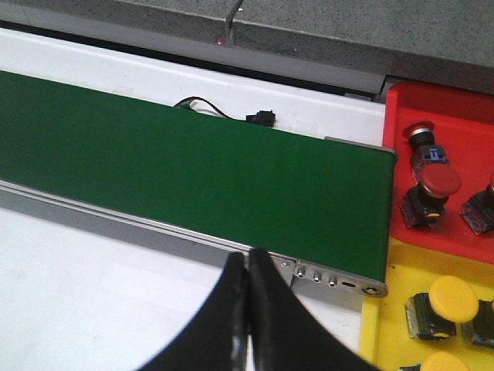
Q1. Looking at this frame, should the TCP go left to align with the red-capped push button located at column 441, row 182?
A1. no

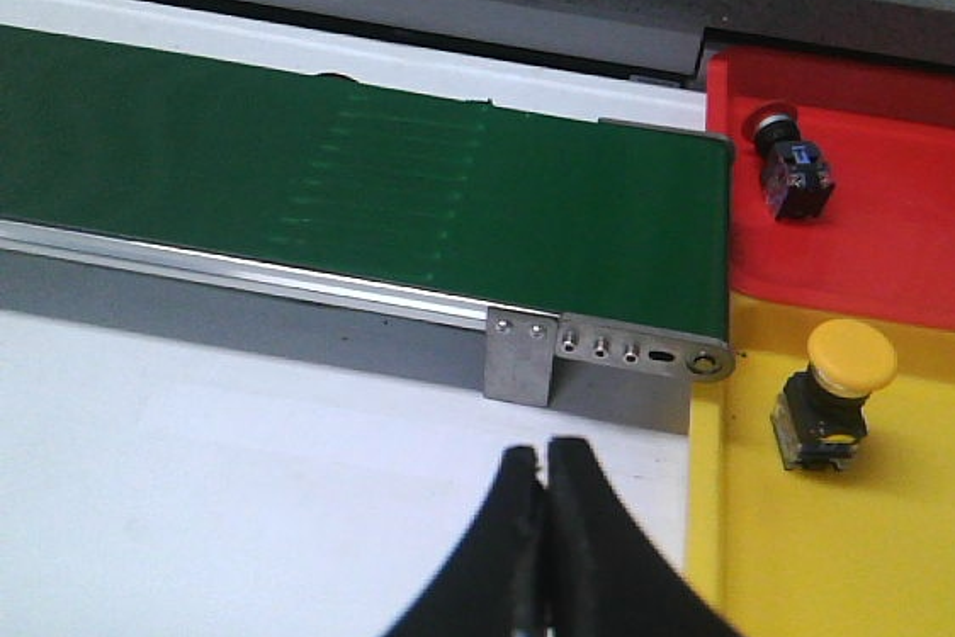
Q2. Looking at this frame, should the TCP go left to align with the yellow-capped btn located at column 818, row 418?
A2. no

